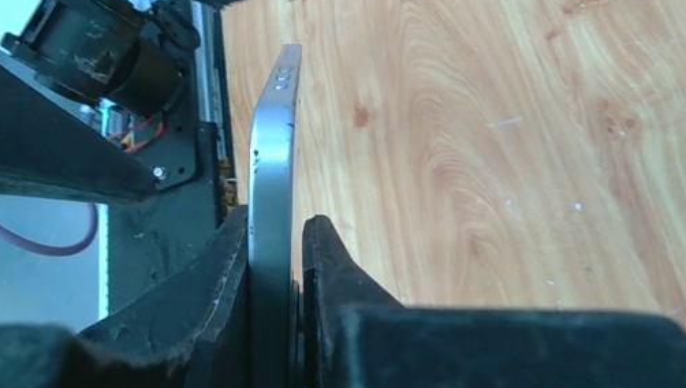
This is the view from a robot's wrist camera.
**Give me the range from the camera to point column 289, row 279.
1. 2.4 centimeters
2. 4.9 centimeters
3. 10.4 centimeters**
3

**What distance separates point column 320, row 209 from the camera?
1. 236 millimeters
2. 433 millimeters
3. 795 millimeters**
2

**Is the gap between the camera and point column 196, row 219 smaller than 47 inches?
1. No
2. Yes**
2

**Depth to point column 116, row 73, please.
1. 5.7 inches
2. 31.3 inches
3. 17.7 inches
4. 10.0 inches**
3

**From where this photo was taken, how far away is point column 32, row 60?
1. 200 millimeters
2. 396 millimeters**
2

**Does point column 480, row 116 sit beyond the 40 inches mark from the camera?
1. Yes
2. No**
2

